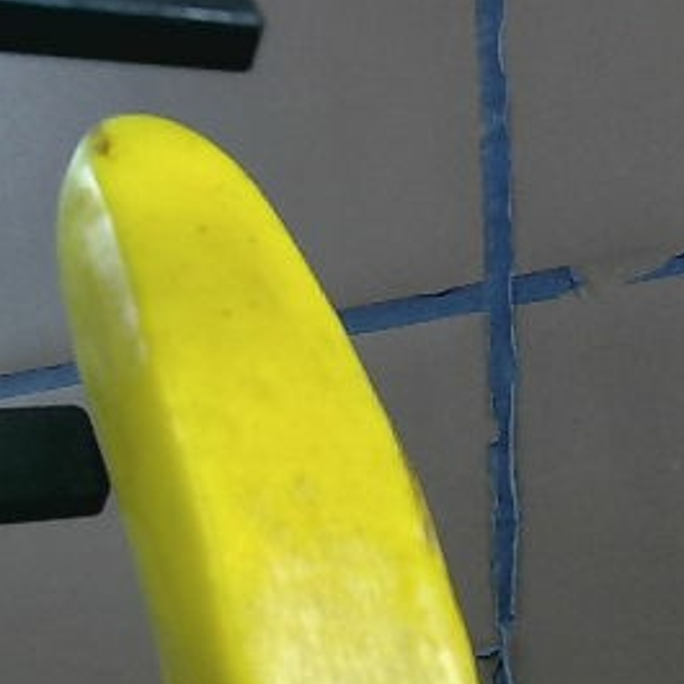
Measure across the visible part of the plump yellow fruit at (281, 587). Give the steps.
True size ≈ 3.1 cm
Edge pixels: (154, 616), (439, 552)
Size in the image = √((439 − 154)² + (616 − 552)²) = 292 px
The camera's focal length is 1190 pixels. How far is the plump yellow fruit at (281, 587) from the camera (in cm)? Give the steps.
Depth = focal length × true size / size in the image = 1190 × 3.1 / 292 = 12.6 cm
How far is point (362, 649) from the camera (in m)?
0.12
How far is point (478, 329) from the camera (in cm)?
37.1
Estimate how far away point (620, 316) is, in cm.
34.7
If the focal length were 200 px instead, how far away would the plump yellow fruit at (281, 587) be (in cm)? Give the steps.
Depth = focal length × true size / size in the image = 200 × 3.1 / 292 = 2.1 cm
